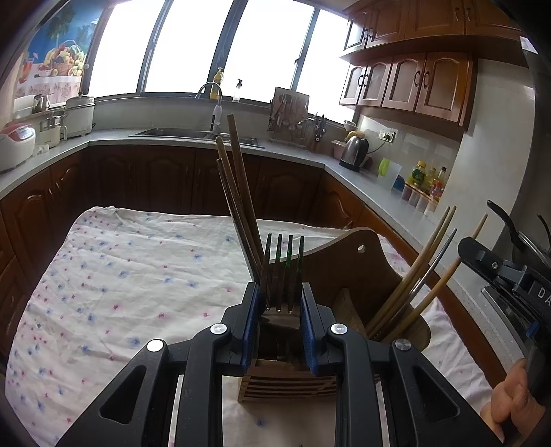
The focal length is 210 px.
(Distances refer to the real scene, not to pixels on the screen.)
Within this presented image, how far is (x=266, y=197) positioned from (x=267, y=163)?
0.203m

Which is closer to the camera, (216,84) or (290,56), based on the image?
(216,84)

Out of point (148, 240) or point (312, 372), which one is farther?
point (148, 240)

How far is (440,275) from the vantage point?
434mm

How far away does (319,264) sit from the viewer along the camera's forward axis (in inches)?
5.97

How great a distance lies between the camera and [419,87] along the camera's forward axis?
2.297 ft

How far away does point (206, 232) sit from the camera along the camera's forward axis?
393mm

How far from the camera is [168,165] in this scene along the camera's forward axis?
3.213 feet

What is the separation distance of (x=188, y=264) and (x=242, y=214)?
0.241 meters

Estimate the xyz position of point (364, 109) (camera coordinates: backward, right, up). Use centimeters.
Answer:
(-137.4, 68.2, 101.0)

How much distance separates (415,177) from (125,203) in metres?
1.710

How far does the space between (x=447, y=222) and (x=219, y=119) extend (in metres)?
1.483

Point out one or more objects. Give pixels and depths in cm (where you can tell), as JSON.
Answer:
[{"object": "fork", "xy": [282, 265]}, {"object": "wooden holder", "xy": [289, 378], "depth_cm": 12.8}, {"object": "desk", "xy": [138, 275], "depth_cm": 26.7}]

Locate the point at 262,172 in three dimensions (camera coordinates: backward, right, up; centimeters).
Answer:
(-112.5, -9.2, 34.8)

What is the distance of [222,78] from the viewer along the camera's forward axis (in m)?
1.233

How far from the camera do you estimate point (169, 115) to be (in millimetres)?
1292

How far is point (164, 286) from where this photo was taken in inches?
10.51

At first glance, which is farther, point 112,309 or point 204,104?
point 204,104
